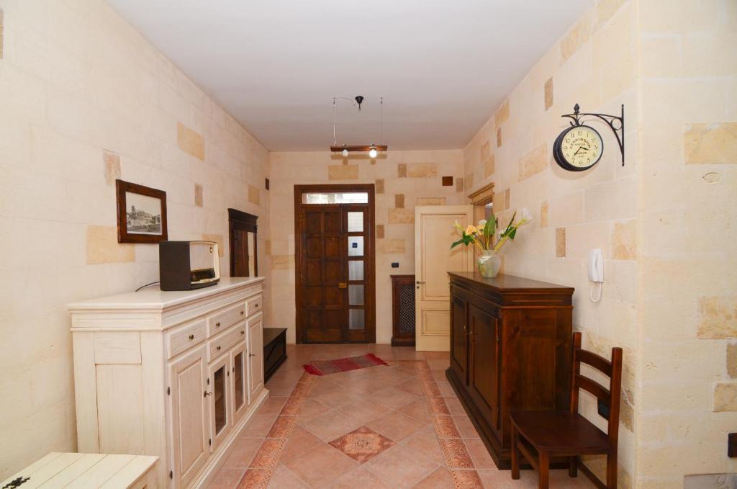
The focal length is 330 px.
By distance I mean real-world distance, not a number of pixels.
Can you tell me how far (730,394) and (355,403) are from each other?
8.80ft

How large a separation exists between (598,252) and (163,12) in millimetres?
3171

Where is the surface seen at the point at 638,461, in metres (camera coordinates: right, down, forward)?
(1.44, 1.16, 1.76)

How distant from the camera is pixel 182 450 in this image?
1.88 meters

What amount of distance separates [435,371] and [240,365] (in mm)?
2409

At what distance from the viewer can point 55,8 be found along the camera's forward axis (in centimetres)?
172

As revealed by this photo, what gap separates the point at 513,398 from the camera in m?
2.27

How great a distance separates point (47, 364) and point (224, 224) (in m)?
2.19

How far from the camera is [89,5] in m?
1.94

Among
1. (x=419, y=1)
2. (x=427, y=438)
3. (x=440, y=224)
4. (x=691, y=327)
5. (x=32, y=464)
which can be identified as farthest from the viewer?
(x=440, y=224)

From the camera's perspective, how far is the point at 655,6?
1742mm

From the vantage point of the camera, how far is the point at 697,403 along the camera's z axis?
1.75 meters

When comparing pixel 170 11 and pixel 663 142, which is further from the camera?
pixel 170 11

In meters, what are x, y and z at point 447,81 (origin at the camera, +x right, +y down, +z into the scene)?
(0.75, -1.54, 3.12)

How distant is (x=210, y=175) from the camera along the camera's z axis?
11.1 feet

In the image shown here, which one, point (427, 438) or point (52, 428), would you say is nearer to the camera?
point (52, 428)

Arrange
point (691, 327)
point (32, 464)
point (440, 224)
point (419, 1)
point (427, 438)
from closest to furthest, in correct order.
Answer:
1. point (32, 464)
2. point (691, 327)
3. point (419, 1)
4. point (427, 438)
5. point (440, 224)

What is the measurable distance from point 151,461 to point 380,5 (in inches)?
110

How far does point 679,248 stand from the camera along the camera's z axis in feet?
5.68

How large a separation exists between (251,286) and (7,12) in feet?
7.17

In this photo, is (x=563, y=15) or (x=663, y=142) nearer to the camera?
(x=663, y=142)

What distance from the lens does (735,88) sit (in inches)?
67.9

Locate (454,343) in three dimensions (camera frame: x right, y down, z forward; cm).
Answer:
(96, 110, 367)
